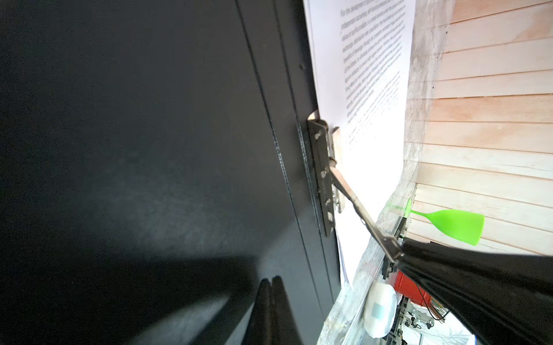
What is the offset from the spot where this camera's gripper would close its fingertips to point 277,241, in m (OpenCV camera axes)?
(0.004, -0.019, 0.008)

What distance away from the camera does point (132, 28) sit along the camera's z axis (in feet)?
0.15

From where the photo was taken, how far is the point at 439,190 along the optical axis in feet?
2.28

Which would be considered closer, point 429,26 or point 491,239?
point 429,26

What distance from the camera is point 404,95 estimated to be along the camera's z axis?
258mm

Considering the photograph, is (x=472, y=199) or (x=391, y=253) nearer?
(x=391, y=253)

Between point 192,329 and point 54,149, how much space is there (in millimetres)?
69

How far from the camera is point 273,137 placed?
0.08 m

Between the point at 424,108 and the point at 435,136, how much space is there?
25.7 cm

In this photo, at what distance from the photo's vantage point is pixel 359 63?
0.13m

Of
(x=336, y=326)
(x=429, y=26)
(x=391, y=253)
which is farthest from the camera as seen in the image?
(x=429, y=26)

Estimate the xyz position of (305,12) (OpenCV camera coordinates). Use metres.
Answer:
(0.015, -0.065, 0.081)

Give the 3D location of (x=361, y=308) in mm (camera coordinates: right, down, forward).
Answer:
(169, 230, 362)

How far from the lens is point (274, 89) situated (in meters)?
0.08

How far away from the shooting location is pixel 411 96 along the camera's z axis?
0.32 meters

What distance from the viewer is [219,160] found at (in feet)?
0.22

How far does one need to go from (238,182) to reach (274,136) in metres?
0.03

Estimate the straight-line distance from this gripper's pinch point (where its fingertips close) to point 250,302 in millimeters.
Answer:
11

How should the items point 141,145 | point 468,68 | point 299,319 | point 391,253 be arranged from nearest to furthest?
1. point 141,145
2. point 391,253
3. point 299,319
4. point 468,68

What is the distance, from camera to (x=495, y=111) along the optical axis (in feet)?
1.80

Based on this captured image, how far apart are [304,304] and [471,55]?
78.1cm

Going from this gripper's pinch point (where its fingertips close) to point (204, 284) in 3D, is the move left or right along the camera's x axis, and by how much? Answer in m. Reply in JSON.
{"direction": "left", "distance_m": 0.024}

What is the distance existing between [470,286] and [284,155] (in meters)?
0.10

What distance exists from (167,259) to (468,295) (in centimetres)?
12.6

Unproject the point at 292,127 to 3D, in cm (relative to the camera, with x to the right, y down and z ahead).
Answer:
(1.0, -2.2, 9.2)

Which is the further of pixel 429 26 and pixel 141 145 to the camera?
pixel 429 26

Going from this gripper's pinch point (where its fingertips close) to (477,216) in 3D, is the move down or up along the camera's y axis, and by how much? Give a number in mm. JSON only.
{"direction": "down", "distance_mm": 45}
